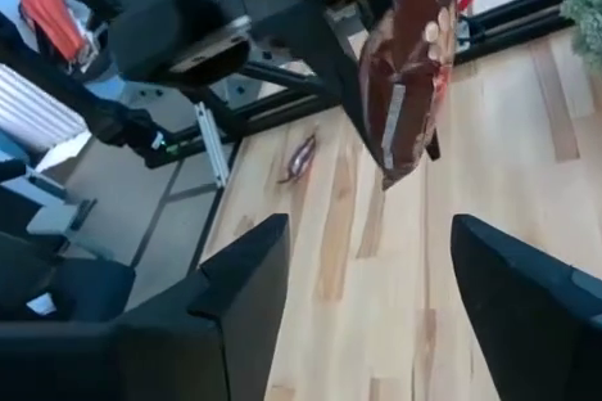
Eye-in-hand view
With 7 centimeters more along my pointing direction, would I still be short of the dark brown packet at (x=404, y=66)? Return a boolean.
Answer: False
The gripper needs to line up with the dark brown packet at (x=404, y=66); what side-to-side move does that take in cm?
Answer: 0.9 centimeters to the right
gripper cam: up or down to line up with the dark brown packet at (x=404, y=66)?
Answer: Up
